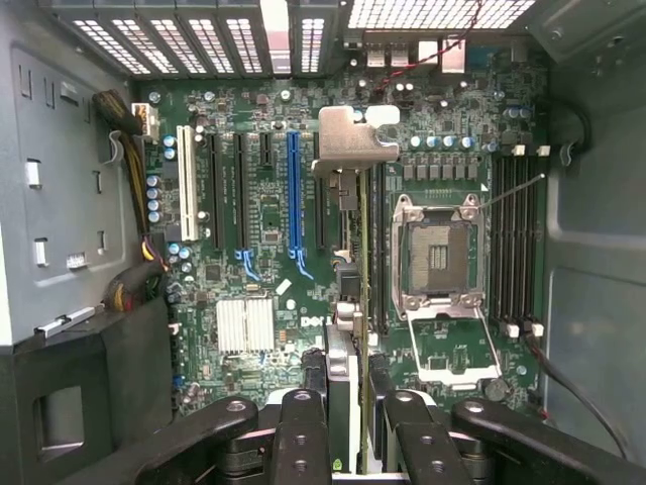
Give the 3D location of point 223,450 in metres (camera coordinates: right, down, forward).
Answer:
(-0.024, 0.049, 0.096)

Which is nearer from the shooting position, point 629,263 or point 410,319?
point 629,263

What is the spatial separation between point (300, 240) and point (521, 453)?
9.36 inches

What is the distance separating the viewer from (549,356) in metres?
0.33

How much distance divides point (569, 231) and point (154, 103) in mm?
334

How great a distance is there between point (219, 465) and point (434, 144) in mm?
279

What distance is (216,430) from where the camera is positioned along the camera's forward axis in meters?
0.09

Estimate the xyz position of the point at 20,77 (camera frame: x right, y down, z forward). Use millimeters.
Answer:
(-140, -79, 183)

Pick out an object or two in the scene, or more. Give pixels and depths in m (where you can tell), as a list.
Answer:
- motherboard [262,283]: 0.319 m
- gpu [348,253]
- CPU socket [435,253]: 0.322 m

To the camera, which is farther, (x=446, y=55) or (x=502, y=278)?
(x=502, y=278)

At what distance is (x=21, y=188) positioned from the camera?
0.18 meters

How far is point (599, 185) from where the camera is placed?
274 millimetres

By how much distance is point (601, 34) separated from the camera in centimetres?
22.9

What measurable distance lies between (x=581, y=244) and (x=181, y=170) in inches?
11.88

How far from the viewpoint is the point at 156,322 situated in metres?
0.28

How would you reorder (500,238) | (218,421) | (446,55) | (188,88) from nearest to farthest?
(218,421) → (446,55) → (188,88) → (500,238)

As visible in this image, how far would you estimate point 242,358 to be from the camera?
1.057ft

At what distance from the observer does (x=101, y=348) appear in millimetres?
202
